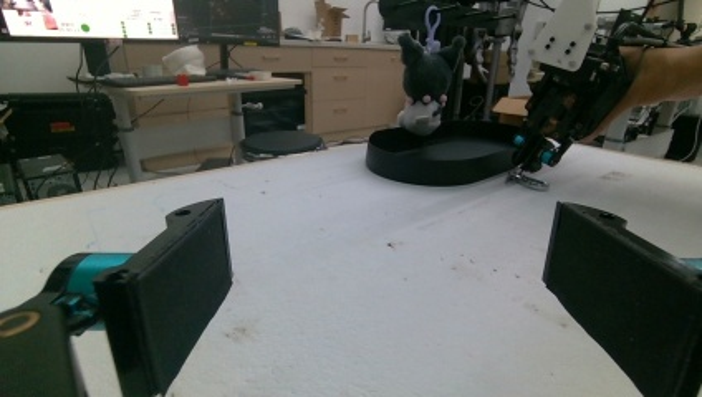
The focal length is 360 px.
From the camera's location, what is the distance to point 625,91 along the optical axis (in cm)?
35.4

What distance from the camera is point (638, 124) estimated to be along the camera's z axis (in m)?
2.296

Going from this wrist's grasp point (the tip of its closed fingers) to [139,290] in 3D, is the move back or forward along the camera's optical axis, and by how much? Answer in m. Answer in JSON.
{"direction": "back", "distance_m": 0.056}

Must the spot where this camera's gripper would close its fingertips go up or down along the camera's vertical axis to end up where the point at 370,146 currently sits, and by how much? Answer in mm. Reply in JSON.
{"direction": "up", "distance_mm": 69}

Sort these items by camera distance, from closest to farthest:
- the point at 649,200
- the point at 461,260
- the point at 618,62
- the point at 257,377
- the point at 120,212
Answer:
the point at 257,377
the point at 461,260
the point at 120,212
the point at 618,62
the point at 649,200

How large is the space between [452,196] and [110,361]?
0.308m

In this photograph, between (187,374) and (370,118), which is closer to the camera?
(187,374)

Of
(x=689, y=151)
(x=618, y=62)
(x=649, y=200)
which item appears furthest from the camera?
(x=689, y=151)

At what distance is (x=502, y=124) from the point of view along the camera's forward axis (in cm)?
59.0

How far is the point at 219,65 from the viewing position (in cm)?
196.5

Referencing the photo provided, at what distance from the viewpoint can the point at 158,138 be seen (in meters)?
1.705

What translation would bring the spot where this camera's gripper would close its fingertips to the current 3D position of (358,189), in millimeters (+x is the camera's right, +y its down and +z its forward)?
(-2, -17, 267)

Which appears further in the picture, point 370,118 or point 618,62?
point 370,118

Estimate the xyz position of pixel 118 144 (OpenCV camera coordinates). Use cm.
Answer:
(-135.2, -31.4, 207.3)

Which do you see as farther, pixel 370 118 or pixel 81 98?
pixel 370 118

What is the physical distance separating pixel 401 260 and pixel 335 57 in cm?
290.7

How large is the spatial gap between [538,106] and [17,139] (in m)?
2.688

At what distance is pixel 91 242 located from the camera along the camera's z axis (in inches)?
10.37

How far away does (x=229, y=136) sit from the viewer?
6.608ft

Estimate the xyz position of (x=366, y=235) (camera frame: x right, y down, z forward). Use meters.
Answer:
(0.012, 0.029, 0.285)

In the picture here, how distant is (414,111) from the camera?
19.07 inches

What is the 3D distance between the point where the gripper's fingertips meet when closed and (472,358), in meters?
0.103

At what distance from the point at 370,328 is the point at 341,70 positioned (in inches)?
118.48

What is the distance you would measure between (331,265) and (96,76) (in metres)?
1.697

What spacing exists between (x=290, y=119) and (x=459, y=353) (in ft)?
9.297

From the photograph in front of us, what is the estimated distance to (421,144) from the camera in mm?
550

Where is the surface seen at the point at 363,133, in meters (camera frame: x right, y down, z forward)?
(0.114, -0.608, 3.337)
